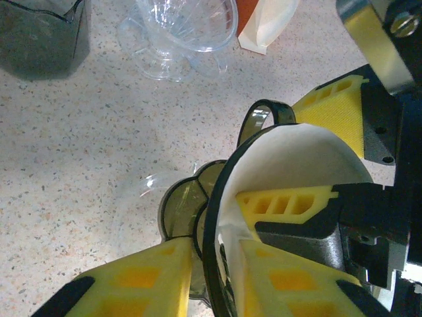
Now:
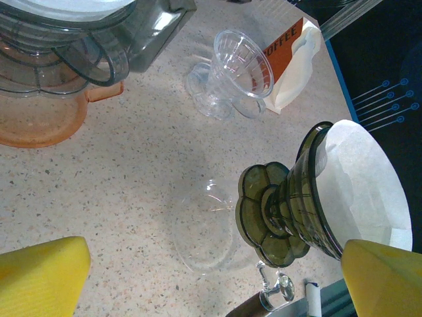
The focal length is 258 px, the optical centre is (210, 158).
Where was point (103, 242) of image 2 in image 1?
[23, 275]
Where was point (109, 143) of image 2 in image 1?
[13, 148]
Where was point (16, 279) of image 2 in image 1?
on the gripper
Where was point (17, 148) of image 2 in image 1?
out of view
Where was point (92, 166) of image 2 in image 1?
out of view
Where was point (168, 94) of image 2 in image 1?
[95, 60]
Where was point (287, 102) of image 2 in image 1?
[273, 37]
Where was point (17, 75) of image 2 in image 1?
out of view
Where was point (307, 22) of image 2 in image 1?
out of view
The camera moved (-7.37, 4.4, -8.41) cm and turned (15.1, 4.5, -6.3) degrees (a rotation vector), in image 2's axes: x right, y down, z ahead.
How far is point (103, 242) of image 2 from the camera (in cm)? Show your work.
Same point in image 1: (23, 275)
Lens distortion: small
Without the rotation = (23, 275) rotated by (-15.1, -4.5, 6.3) degrees = (-67, 354)
Shift in x = -67 − 103 = -170 px
Pixels from centre = -67 − 210 = -277 px
Depth = (focal length × move right − pixels from centre × move ahead) / shift = (258 × (-7.37) − (-277) × (-8.41)) / (-170) = (-1901.46 − 2329.57) / (-170) = -4231.03 / (-170) = 24.9 cm
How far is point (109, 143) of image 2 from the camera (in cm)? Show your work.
Same point in image 1: (13, 148)
Lens distortion: small
Without the rotation = (13, 148) rotated by (-15.1, -4.5, 6.3) degrees = (-26, 194)
Shift in x = -26 − 109 = -135 px
Pixels from centre = -26 − 210 = -236 px
Depth = (focal length × move right − pixels from centre × move ahead) / shift = (258 × (-7.37) − (-236) × (-8.41)) / (-135) = (-1901.46 − 1984.76) / (-135) = -3886.22 / (-135) = 28.8 cm
